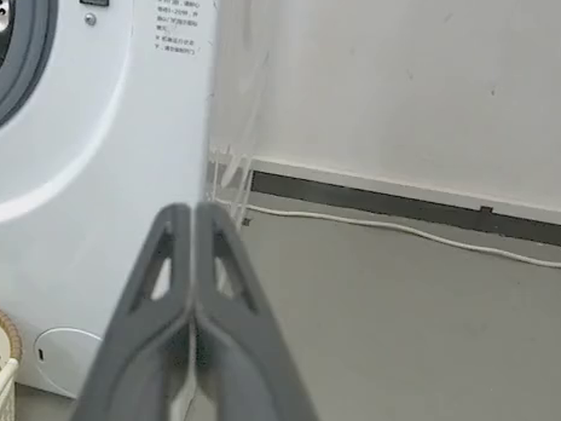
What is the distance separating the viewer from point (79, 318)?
1.856 feet

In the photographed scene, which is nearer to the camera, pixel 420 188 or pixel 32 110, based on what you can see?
pixel 32 110

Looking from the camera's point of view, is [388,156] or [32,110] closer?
[32,110]

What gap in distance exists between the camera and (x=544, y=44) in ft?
2.96

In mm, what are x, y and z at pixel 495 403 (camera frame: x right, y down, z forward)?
(258, 236, 785)

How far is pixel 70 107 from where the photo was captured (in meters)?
0.46

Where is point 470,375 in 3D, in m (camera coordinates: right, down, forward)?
(0.239, 0.210, 0.815)

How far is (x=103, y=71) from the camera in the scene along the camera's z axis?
44.2 centimetres

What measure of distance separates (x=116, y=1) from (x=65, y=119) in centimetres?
11.1

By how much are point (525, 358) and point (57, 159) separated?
2.215 feet

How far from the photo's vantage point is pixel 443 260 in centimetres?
100.6

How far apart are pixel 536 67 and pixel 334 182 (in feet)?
1.13

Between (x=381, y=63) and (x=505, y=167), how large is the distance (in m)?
0.27

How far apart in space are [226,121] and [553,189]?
0.69m

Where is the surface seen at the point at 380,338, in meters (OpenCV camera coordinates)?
(0.132, 0.173, 0.848)

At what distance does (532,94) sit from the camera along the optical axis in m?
0.94

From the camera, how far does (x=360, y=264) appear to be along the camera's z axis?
0.97 metres

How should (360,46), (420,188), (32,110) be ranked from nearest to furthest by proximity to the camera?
(32,110), (360,46), (420,188)

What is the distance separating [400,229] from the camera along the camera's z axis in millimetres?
1057

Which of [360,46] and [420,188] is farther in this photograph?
[420,188]

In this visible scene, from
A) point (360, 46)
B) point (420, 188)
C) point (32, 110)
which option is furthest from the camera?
point (420, 188)

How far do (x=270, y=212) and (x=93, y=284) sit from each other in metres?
0.54

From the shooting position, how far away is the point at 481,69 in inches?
36.57
